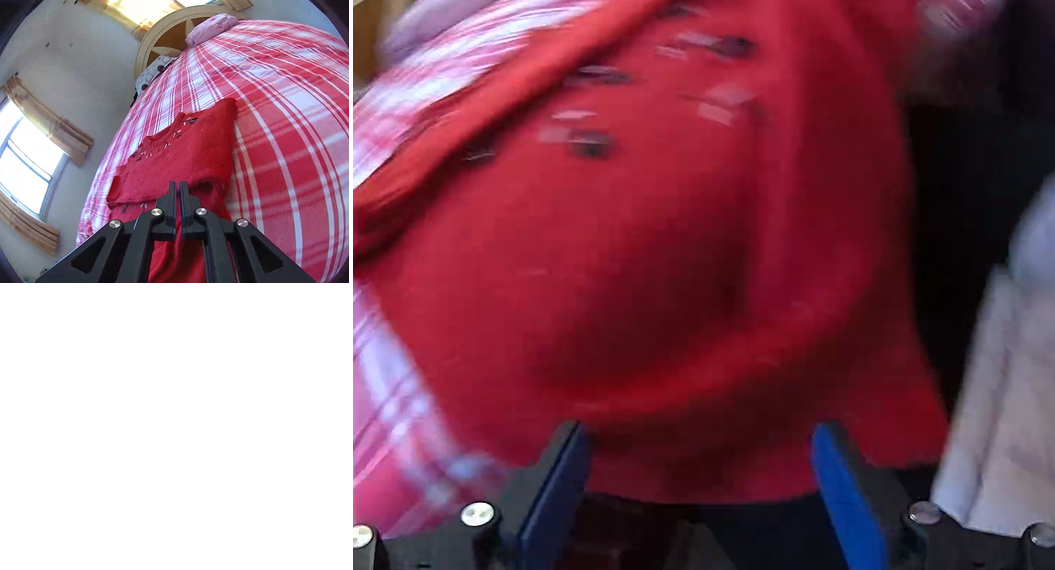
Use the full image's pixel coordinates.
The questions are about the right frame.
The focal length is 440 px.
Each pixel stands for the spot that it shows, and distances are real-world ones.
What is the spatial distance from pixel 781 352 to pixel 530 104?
22.9 centimetres

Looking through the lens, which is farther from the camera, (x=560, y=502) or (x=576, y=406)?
(x=576, y=406)

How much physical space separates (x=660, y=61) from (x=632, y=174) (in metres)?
0.109

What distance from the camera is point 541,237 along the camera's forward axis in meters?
0.170

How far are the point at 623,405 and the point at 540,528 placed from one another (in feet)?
0.236

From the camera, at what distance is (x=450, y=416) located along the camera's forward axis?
12.9 centimetres

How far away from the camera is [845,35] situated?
21.9 cm

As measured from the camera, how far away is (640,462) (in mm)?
147

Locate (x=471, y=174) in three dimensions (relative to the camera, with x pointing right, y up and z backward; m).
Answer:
(-0.137, 0.068, -0.227)

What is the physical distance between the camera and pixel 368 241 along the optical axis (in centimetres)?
21.1

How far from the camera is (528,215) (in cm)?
18.2

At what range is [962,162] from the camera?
0.258 meters

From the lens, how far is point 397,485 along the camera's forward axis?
11.6 centimetres

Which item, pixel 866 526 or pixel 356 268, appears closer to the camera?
pixel 866 526

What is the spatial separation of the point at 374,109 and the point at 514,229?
0.813 meters

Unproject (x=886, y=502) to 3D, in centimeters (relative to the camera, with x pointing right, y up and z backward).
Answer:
(3.7, -4.3, -7.4)

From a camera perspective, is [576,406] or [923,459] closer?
[576,406]
